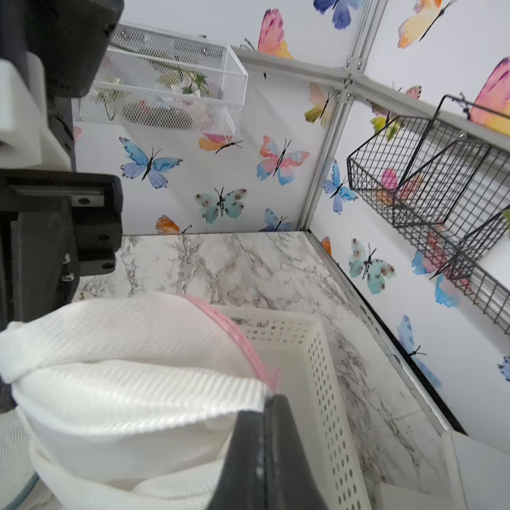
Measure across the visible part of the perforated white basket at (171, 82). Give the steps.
Physical span ≈ 16.7 cm
Edges: (159, 127), (169, 34)
Apparent span = √((169 − 159)² + (127 − 34)²) = 94 px
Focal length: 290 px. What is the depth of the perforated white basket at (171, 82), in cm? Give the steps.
Depth = focal length × physical span ÷ apparent span = 290 × 16.7 ÷ 94 = 51.5 cm
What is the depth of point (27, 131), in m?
0.077
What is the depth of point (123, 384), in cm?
9.0
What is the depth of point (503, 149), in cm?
38.3
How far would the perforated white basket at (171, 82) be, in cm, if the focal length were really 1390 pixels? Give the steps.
Depth = focal length × physical span ÷ apparent span = 1390 × 16.7 ÷ 94 = 246.9 cm
